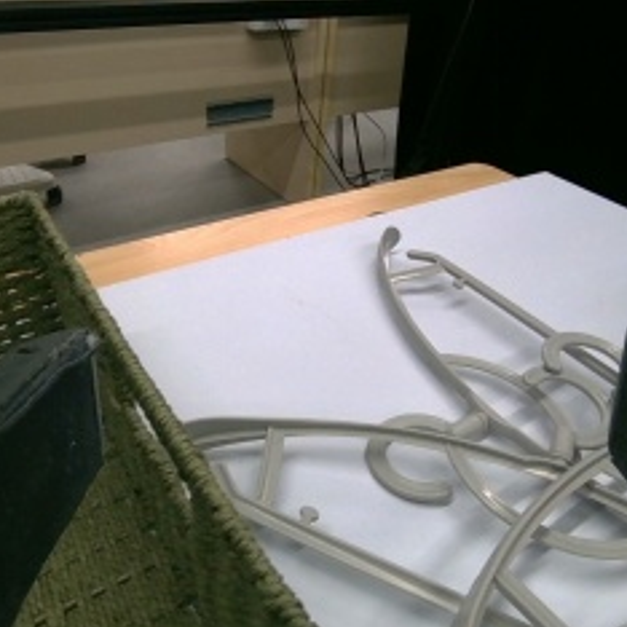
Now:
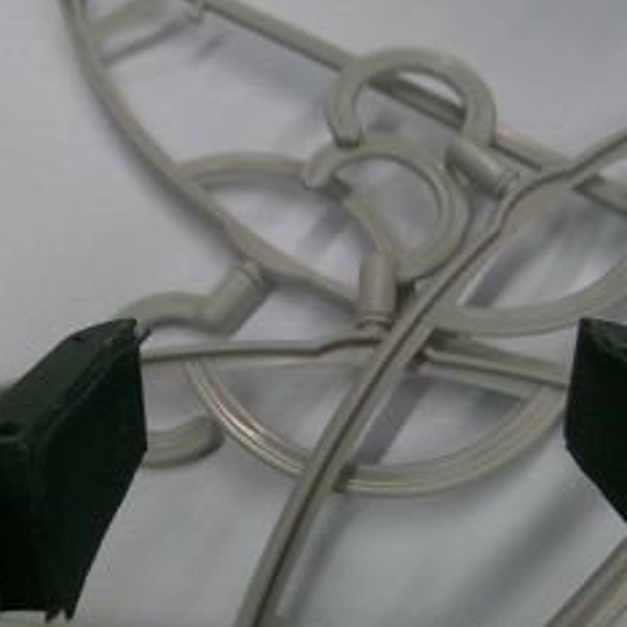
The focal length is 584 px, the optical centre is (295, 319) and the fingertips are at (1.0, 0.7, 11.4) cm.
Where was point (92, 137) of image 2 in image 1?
[384, 327]
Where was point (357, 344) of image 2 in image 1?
[551, 468]
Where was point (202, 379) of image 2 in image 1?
[457, 457]
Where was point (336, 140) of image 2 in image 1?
[545, 367]
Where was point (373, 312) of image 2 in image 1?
[561, 455]
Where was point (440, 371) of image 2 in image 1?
[602, 499]
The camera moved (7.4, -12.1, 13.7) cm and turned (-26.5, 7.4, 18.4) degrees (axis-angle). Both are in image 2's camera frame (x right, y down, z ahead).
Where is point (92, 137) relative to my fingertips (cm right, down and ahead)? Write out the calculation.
Match in image 1: (384, 327)
Lens distortion: small
Corrected for the turn = (384, 327) rotated by (26.5, -7.4, -18.4) degrees = (265, 24)
Shift in x = 265 - 92 = 173 px
Pixels from centre = 265 - 295 = -30 px
Depth = (focal length * move right - pixels from centre * move ahead) / shift = (584 * 7.4 - (-30) * 13.7) / 173 = (4321.6 - (-411)) / 173 = 4732.6 / 173 = 27.4 cm
Right of the camera = (x - centre x) * depth / focal length = (92 - 295) * 27.4 / 584 = -9.5 cm
Down from the camera = (y - centre y) * depth / focal length = (137 - 319) * 27.4 / 584 = -8.5 cm
From the fingertips = (right, down, depth) - fingertips = (-9.5, -8.5, 27.4) - (1.0, 0.7, 11.4) = (-10.5, -9.2, 16.0) cm
Would closing now pinch that exact spot? no
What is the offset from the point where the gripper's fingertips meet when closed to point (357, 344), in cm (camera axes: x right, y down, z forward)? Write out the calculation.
Match in image 1: (551, 468)
Lens distortion: small
Corrected for the turn = (551, 468) rotated by (26.5, -7.4, -18.4) degrees = (459, 122)
Shift in y = 122 - 344 = -222 px
Pixels from centre = 122 - 319 = -197 px
Depth = (focal length * move down - pixels from centre * move ahead) / shift = (584 * (-12.1) - (-197) * 13.7) / (-222) = (-7066.4 - (-2698.9)) / (-222) = -4367.5 / (-222) = 19.7 cm
Right of the camera = (x - centre x) * depth / focal length = (357 - 295) * 19.7 / 584 = 2.1 cm
Down from the camera = (y - centre y) * depth / focal length = (344 - 319) * 19.7 / 584 = 0.8 cm
From the fingertips = (right, down, depth) - fingertips = (2.1, 0.8, 19.7) - (1.0, 0.7, 11.4) = (1.1, 0.1, 8.3) cm
Would closing now pinch that exact spot? no
